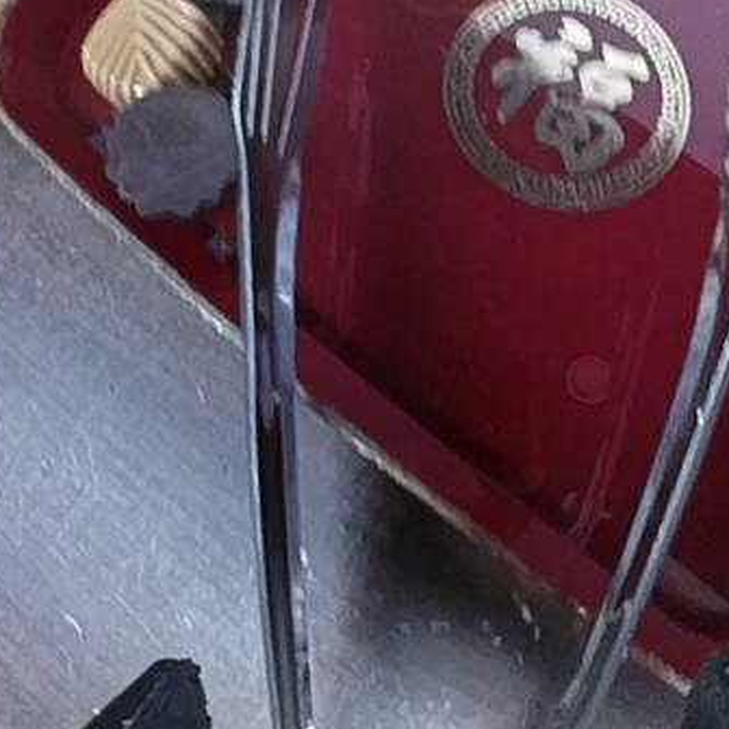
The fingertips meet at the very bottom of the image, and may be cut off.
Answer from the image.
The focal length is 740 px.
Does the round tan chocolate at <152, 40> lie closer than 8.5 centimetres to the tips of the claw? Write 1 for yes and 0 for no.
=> 0
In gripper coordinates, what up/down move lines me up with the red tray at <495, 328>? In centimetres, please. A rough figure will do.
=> The TCP, moving up or down in the gripper's frame to center on the red tray at <495, 328>, needs to go 2 centimetres up.
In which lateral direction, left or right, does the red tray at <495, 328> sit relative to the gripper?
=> I'd say right.
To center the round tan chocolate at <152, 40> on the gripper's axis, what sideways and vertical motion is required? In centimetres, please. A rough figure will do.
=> Move the gripper 6 centimetres left and 8 centimetres up.
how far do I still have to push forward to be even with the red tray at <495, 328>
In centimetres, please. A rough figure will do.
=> Around 7 centimetres to go.
